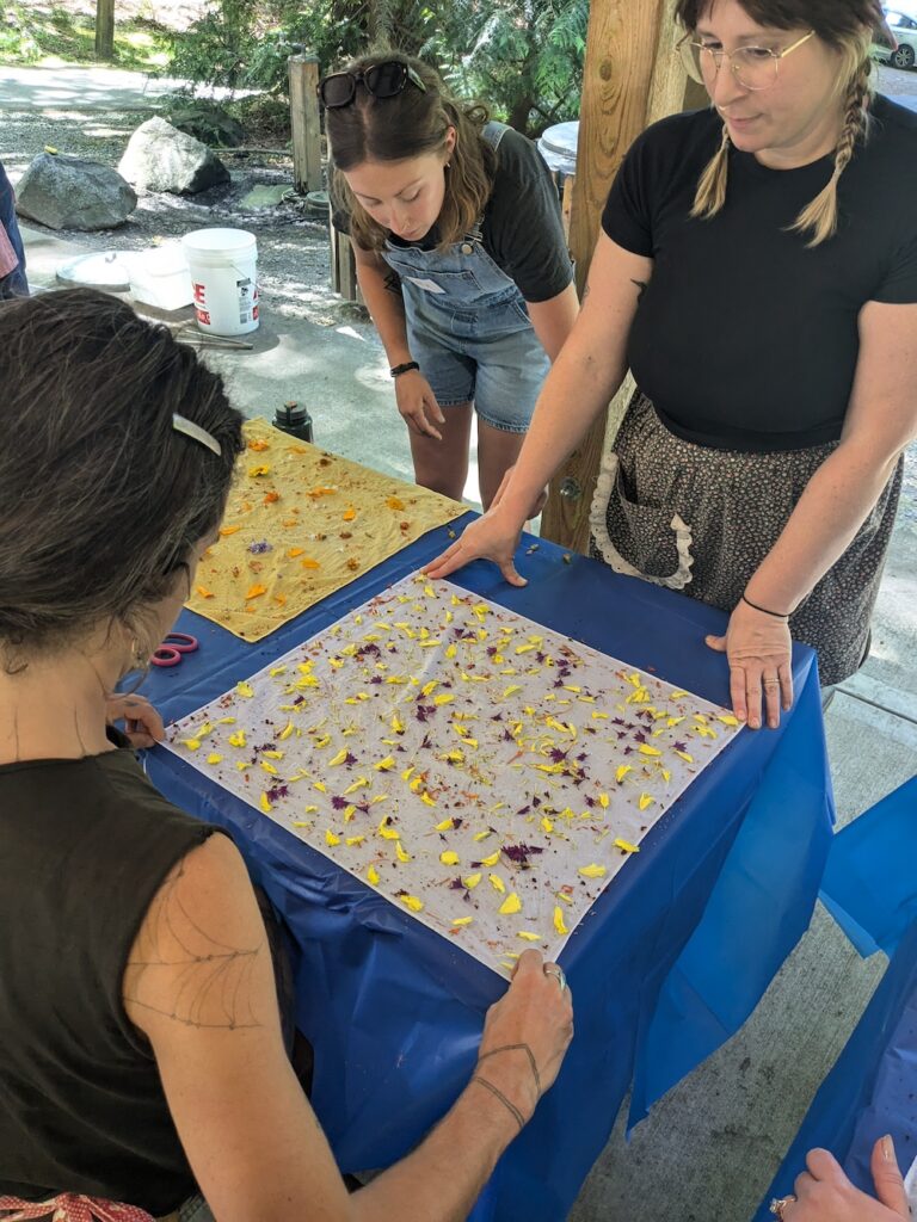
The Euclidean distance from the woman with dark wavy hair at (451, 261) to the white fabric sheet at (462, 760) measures 100 centimetres.
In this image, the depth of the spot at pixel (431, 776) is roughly 144 centimetres.
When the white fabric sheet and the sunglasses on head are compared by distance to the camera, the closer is the white fabric sheet.
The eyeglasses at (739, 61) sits 145 centimetres from the camera.
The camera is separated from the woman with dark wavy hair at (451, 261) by 209 centimetres.
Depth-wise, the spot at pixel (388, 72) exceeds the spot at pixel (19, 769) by 72 centimetres.
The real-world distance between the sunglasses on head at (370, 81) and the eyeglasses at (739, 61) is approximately 63 centimetres.
